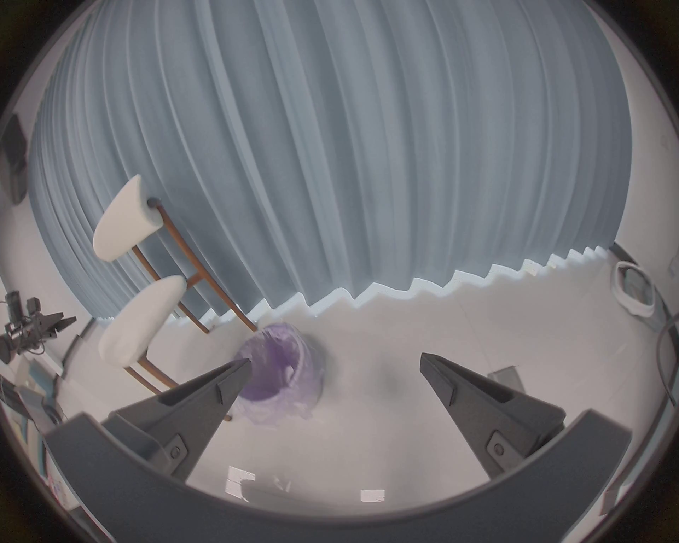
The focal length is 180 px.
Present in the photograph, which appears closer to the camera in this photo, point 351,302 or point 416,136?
point 416,136

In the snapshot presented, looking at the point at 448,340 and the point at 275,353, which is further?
the point at 448,340

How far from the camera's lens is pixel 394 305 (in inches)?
29.94

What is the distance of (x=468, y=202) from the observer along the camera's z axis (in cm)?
49.8

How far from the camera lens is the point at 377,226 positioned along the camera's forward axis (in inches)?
25.65

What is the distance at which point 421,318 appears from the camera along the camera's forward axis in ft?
2.20

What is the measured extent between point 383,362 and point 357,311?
0.26 metres

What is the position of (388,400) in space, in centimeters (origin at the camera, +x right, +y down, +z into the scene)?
(15.3, 39.1, 47.4)

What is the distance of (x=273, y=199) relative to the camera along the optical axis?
0.54 m

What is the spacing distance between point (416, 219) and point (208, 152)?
0.73 m

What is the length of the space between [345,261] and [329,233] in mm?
124

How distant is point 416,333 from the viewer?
629mm

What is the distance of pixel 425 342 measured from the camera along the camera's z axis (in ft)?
1.93

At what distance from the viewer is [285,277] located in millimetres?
842

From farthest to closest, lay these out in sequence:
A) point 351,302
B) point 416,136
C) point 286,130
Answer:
point 351,302, point 286,130, point 416,136

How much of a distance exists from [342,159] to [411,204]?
25.2 cm

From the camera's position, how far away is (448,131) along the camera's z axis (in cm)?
37.9

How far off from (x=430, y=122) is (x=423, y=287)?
0.64 m

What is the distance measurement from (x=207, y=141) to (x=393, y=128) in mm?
576

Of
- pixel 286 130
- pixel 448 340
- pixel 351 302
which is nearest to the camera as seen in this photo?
pixel 286 130

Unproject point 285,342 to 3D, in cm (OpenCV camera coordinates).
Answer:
(-14.5, 19.4, 47.4)

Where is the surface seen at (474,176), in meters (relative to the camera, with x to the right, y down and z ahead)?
(0.421, -0.293, 0.445)

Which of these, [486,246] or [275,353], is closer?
[275,353]
